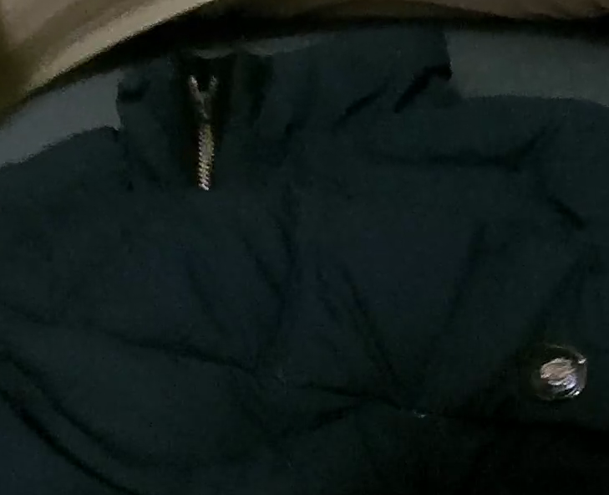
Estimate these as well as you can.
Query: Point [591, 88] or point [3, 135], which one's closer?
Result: Point [591, 88].
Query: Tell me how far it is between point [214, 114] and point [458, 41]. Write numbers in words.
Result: Twenty centimetres.
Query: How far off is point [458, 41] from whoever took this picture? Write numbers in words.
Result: Thirty-four centimetres.
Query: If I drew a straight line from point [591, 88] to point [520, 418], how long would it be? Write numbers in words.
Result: Twenty-four centimetres.
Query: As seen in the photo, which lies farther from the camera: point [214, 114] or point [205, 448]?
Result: Point [214, 114].
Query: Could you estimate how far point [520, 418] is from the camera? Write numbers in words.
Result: Twelve centimetres.
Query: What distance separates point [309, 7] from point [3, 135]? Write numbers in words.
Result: Twenty-nine centimetres.
